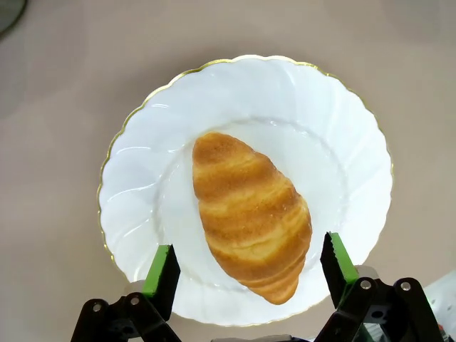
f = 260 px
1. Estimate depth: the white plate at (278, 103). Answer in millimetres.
roughly 154 millimetres
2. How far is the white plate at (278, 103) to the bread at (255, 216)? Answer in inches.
roughly 2.8 inches
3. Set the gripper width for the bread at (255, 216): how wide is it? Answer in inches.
roughly 2.7 inches
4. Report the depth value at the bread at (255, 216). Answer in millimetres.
roughly 143 millimetres
